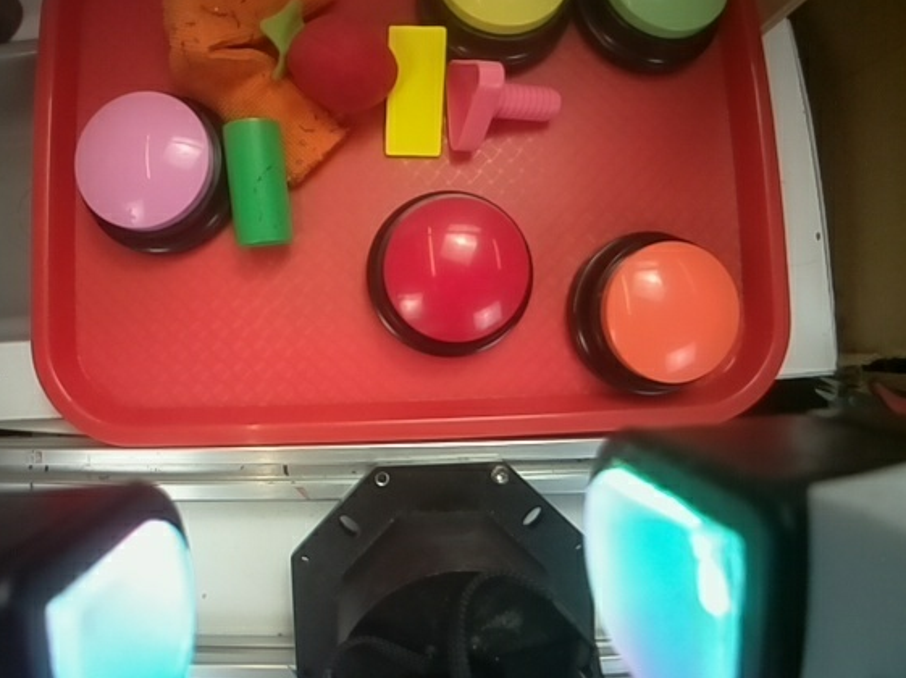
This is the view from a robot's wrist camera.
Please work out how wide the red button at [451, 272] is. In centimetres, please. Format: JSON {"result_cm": 8.2}
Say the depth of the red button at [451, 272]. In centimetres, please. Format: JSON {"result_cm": 25.8}
